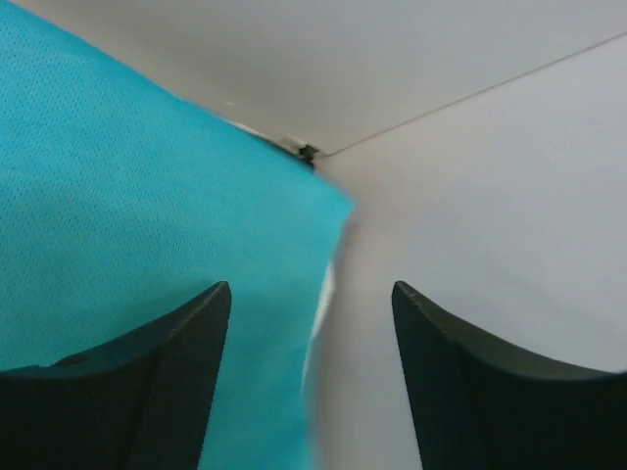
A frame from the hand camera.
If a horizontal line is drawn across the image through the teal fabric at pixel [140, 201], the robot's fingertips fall below it.
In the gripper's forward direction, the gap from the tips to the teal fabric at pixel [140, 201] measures 0.024 metres.
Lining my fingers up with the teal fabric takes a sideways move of 0.065 metres to the left.
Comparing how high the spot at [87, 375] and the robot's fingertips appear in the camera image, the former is lower.
